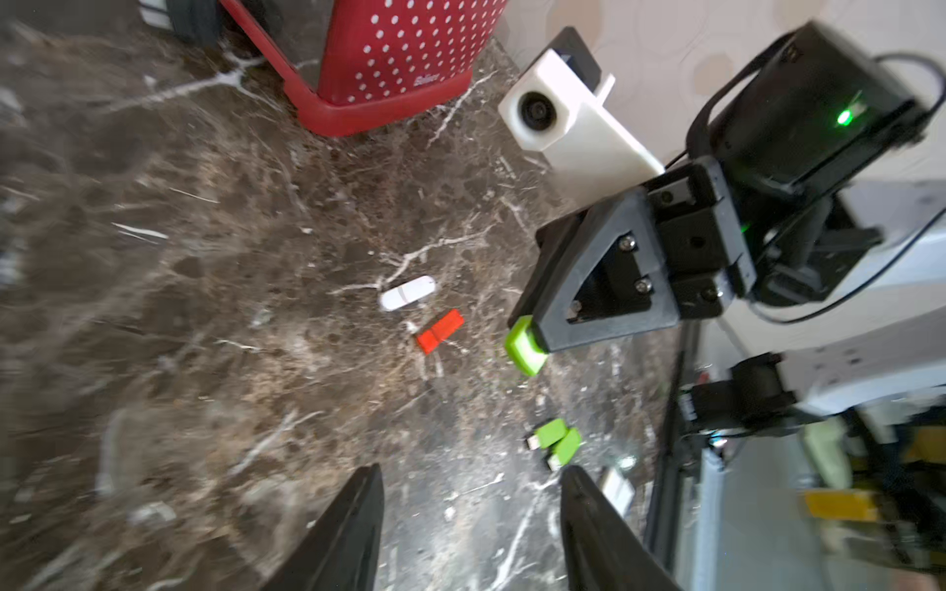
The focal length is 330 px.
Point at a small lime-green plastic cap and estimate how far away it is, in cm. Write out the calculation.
Location: (523, 349)
Opposite edges: (514, 324), (536, 374)
Span in the image = sqrt((536 - 514)**2 + (374 - 324)**2) = 55 px
Real span ~ 2.2 cm
Distance from the camera = focal length * real span / span in the image = 330 * 2.2 / 55 = 13.2 cm
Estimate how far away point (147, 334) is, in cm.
20.8
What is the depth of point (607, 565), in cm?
6.3
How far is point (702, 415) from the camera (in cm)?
47.4
